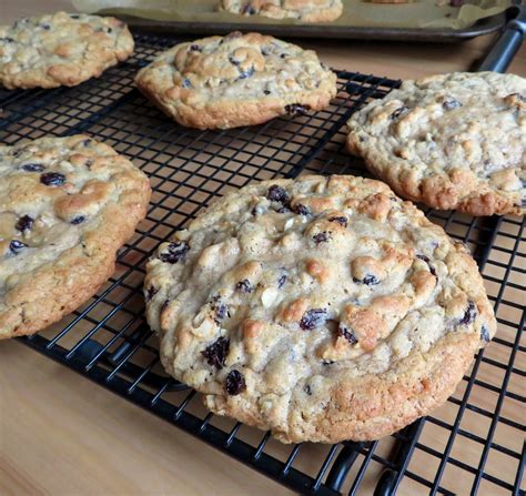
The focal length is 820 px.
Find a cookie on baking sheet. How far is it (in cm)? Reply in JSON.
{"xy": [317, 309], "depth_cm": 25.7}
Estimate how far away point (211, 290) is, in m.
0.270
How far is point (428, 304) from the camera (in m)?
0.260
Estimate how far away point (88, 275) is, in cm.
29.2
